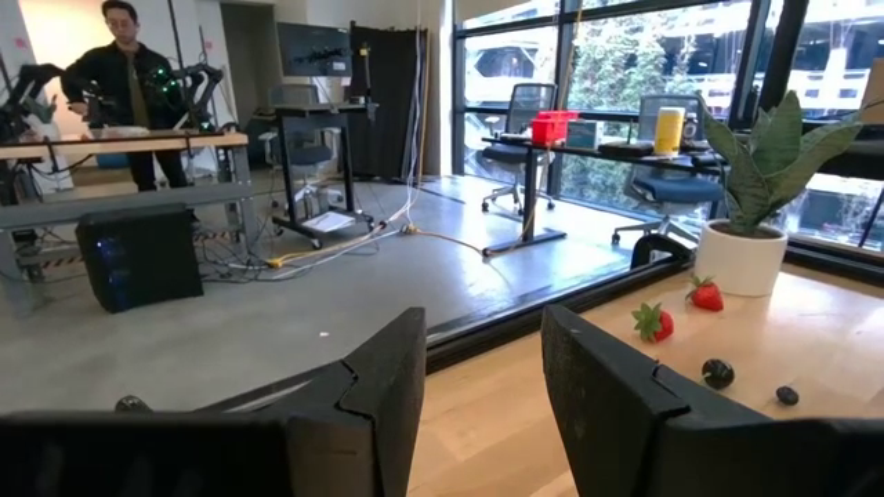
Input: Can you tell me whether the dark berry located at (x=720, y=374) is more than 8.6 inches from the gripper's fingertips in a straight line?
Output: Yes
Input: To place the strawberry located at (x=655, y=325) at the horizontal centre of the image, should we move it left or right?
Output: Left
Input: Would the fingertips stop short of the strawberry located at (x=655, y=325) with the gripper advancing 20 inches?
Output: No
